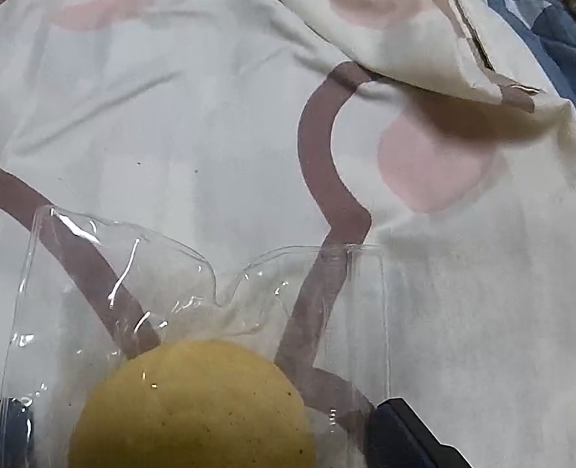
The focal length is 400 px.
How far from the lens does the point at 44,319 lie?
10.3 cm

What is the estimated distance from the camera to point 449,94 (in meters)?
0.121

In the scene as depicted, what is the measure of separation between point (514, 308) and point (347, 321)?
0.054 m

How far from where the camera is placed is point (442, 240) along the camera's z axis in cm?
11.9

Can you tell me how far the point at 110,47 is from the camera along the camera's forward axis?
14.3 centimetres

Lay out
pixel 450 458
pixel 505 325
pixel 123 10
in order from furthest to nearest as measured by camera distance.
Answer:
pixel 123 10 > pixel 505 325 > pixel 450 458

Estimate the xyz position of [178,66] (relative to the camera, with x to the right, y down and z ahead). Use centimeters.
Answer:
(-3.8, -6.4, 14.0)

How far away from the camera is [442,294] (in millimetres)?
114

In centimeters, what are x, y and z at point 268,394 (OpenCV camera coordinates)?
(-0.4, 3.6, 8.7)

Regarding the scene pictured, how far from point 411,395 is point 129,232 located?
0.096 meters

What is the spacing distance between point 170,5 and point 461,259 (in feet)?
0.495

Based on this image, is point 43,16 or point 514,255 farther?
point 43,16

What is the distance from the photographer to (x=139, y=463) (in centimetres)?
7.5

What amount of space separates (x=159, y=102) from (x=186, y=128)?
0.052 feet

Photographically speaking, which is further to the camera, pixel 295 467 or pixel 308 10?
pixel 308 10

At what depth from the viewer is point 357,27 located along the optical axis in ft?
0.476

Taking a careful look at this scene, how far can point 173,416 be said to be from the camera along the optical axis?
79mm

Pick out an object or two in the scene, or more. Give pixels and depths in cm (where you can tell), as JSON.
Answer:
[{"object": "clear plastic bag", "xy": [199, 308]}, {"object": "yellow round fruit", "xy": [192, 457], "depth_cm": 7.6}]
